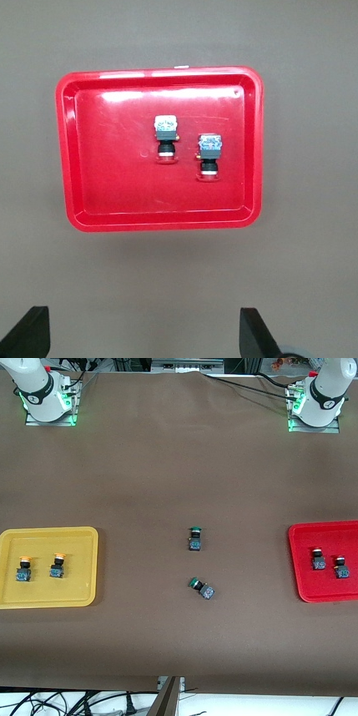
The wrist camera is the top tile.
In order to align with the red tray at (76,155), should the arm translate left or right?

Left.

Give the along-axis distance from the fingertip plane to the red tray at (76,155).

Approx. 15.6 inches.

